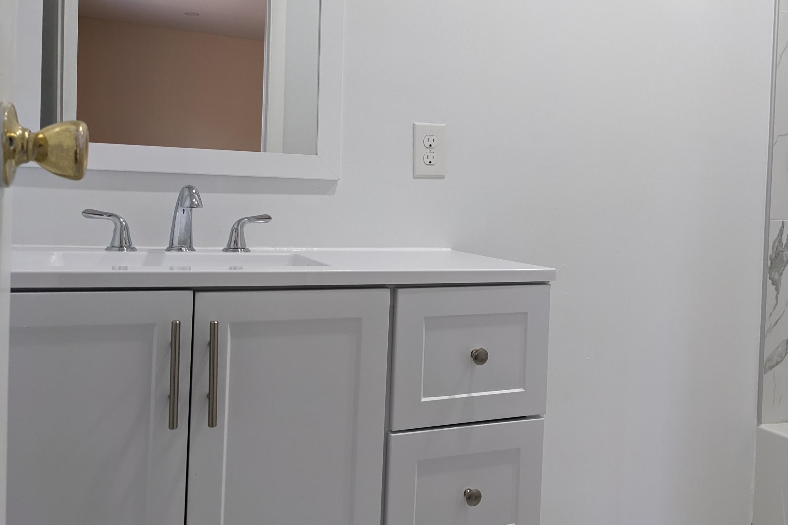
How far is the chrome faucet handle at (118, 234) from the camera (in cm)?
141.5
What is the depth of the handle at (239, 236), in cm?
152.0
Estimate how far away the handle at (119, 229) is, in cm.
141.5
